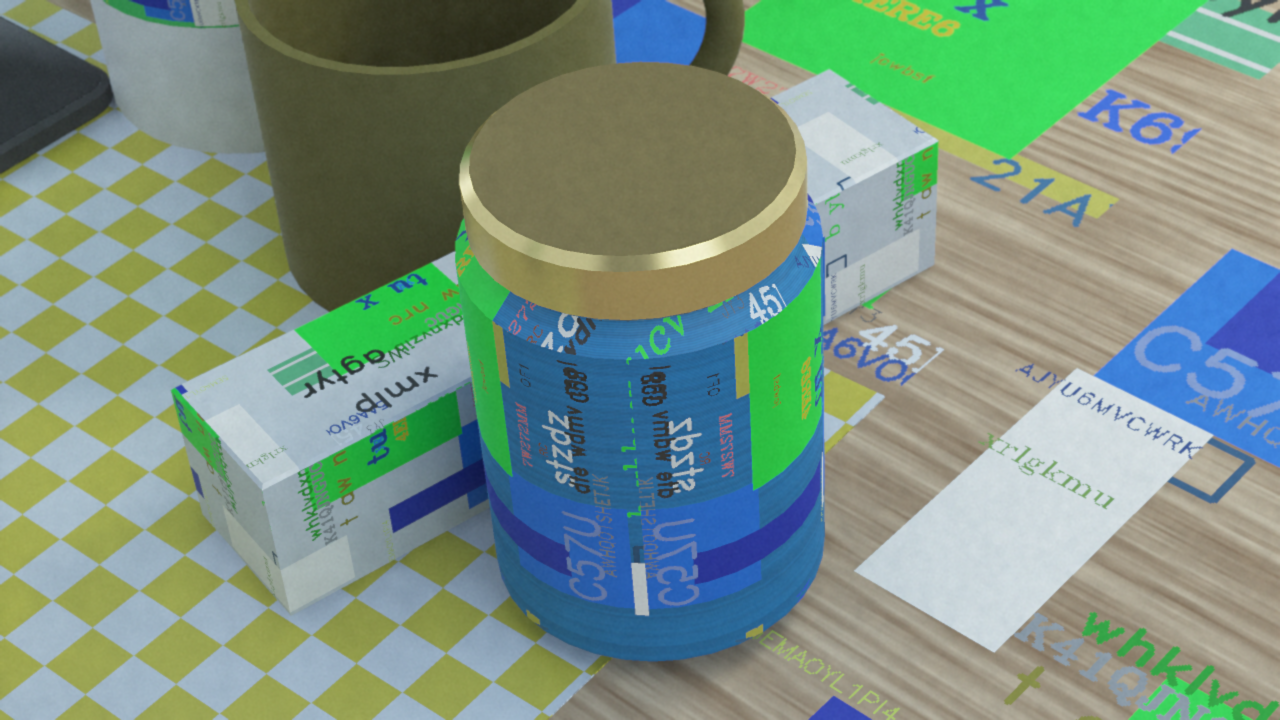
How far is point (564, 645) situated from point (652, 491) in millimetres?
59

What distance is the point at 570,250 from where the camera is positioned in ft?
1.324

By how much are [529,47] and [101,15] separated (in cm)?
15.7

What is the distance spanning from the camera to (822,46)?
64.1cm

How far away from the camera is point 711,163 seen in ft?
1.380

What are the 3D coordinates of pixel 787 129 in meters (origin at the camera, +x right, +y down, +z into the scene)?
(0.028, -0.043, 0.427)

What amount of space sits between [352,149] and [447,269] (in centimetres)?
3.7

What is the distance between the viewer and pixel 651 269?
40.1 centimetres

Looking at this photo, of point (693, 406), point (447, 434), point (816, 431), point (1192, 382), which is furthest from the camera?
point (1192, 382)

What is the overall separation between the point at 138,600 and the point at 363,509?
0.180ft

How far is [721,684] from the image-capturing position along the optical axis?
1.534 ft

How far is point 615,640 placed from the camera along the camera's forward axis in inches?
18.20

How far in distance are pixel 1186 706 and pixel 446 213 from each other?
0.654 ft

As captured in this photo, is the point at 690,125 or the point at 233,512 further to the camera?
the point at 233,512

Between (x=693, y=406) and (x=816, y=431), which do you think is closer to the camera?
(x=693, y=406)

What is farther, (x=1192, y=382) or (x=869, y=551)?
(x=1192, y=382)

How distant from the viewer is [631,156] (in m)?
0.424

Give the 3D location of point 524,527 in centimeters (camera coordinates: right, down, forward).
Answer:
(-2.3, 3.3, 45.5)

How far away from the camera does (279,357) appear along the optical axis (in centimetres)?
49.2

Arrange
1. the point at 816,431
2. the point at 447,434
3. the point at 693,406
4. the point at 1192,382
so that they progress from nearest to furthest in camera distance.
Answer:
the point at 693,406 < the point at 816,431 < the point at 447,434 < the point at 1192,382

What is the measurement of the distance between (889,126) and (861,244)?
0.029 meters

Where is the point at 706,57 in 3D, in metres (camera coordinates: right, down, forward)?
(0.017, -0.077, 0.580)

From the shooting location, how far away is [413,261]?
53.9cm
